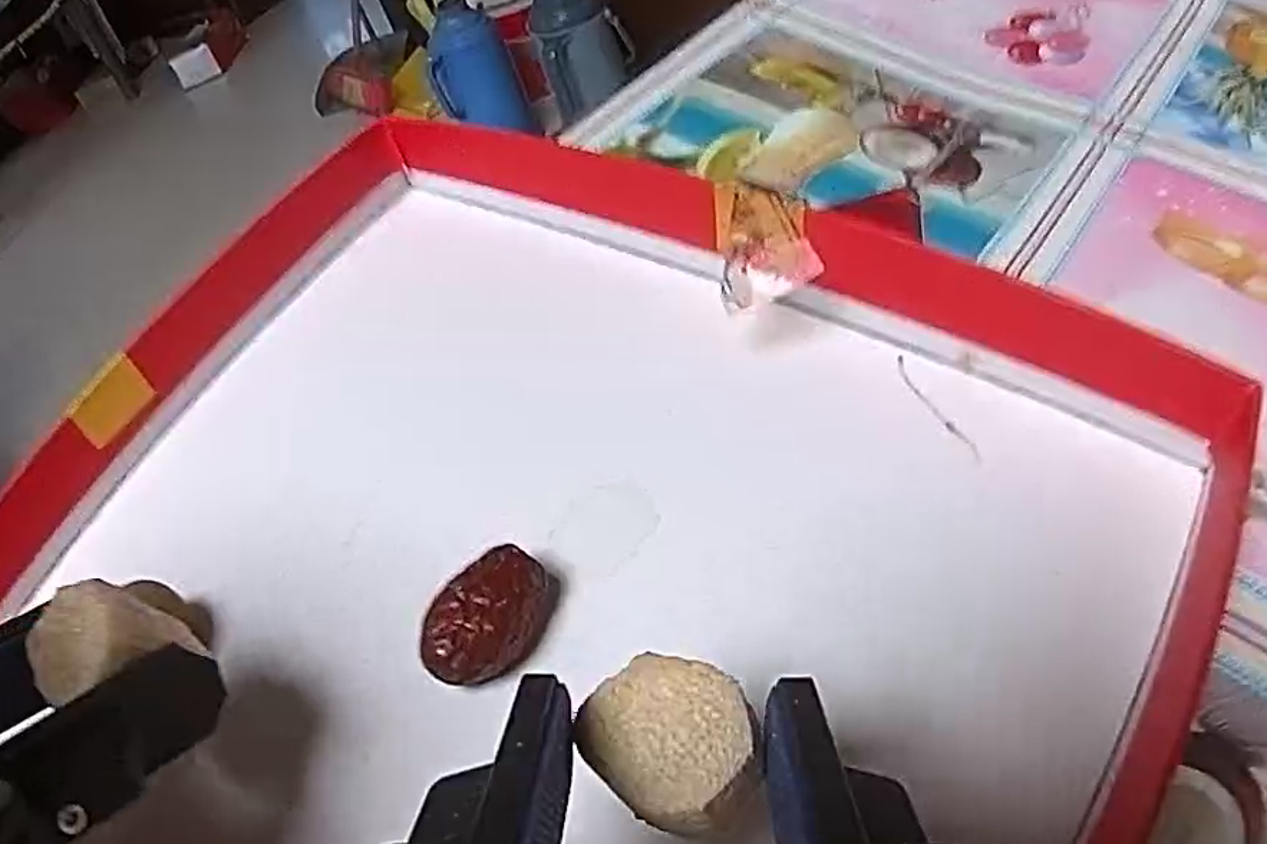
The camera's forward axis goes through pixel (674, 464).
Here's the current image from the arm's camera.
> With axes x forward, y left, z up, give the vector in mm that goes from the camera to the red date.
(156, 32, -25)
